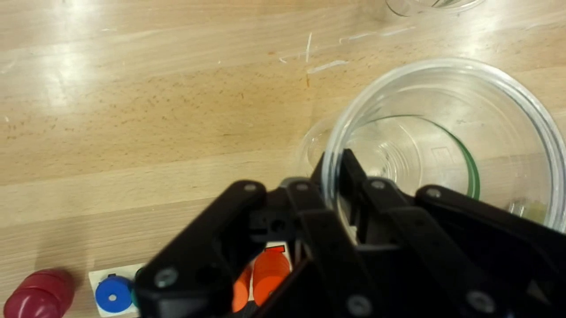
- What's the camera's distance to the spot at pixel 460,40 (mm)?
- ~313 millimeters
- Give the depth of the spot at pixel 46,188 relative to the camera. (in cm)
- ~32.2 centimeters
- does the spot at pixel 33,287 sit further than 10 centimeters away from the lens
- yes
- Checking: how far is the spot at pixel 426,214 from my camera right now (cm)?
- ~10.1 centimeters
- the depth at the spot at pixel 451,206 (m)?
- ~0.113 meters
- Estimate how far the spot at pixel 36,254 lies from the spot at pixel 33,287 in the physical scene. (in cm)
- ~4.3 centimeters
